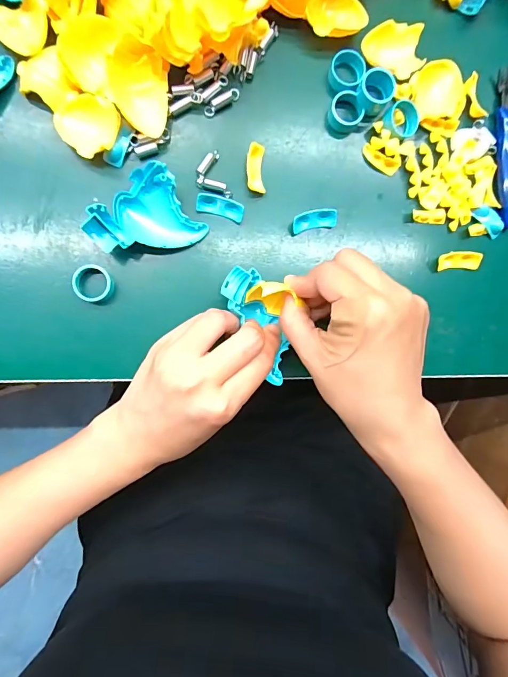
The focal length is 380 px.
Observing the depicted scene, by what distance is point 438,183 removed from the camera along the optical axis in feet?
0.951

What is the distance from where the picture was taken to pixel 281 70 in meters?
0.283

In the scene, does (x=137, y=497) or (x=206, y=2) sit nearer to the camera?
(x=206, y=2)

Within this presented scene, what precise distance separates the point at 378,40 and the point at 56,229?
0.897 feet

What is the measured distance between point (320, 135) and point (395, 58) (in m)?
0.079

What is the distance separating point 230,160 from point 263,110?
1.83 inches

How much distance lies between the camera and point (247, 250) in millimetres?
281

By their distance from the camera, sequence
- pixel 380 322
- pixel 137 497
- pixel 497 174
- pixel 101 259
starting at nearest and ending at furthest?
pixel 380 322, pixel 101 259, pixel 497 174, pixel 137 497

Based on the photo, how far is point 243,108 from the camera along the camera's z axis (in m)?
0.279

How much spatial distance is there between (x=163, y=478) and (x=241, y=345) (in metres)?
0.191

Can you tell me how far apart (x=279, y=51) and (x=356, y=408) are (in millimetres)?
266

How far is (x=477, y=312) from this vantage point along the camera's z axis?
51.9 cm

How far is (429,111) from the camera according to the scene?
28.3 centimetres

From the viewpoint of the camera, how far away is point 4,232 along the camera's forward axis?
0.262 meters

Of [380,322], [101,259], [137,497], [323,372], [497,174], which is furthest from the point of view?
[137,497]

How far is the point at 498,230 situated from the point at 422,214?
0.209 ft

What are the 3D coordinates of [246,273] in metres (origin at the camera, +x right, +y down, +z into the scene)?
(-0.005, -0.044, 0.256)

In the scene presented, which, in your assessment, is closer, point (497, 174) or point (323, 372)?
point (323, 372)

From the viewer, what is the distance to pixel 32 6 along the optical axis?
0.828ft

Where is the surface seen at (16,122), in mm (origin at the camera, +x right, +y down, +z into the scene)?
(-165, -151, 262)

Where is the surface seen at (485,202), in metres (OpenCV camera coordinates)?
(0.180, -0.106, 0.293)

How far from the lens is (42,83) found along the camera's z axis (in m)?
0.253

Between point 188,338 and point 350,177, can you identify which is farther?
point 350,177
